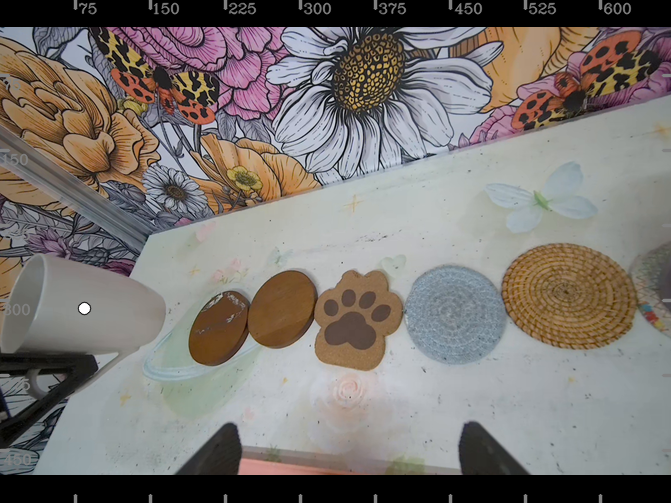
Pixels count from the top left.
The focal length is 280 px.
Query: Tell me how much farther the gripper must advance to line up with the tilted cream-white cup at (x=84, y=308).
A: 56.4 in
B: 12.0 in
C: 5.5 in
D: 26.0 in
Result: C
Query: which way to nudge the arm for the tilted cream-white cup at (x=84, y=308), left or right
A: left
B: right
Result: A
